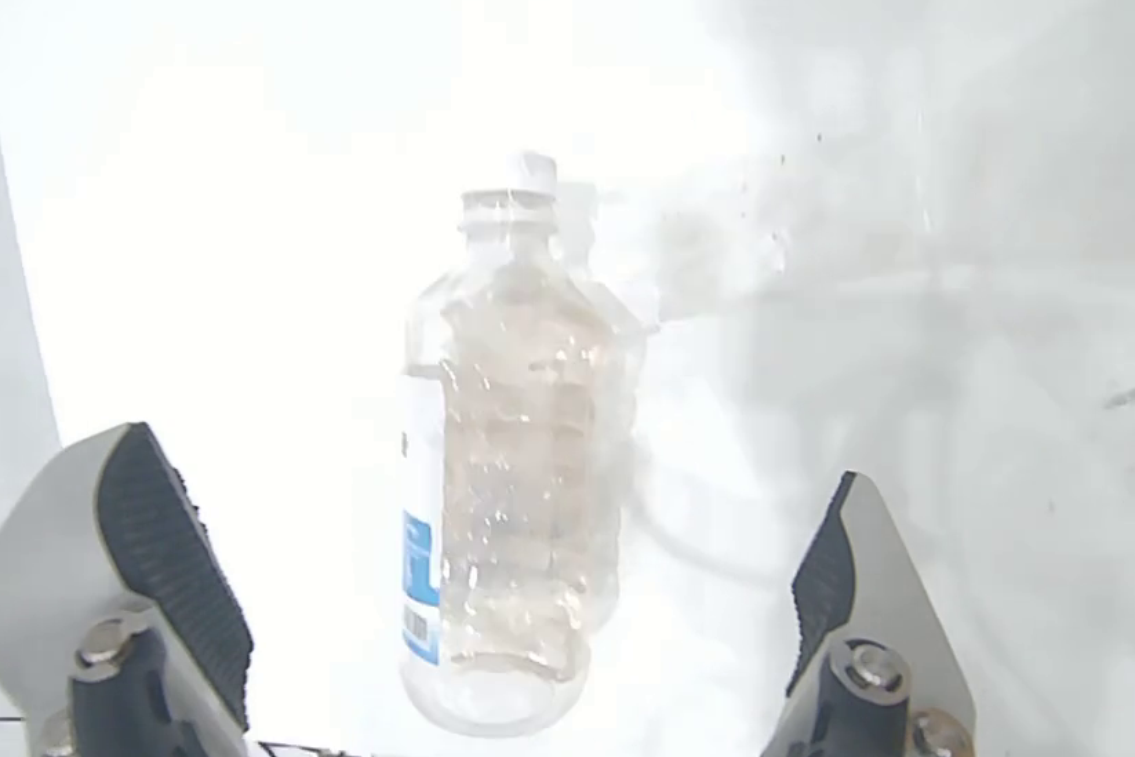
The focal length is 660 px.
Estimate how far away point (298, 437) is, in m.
0.278
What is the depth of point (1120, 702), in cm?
21.1
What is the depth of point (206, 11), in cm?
25.2
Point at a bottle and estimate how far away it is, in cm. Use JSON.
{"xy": [519, 372], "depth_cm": 24.6}
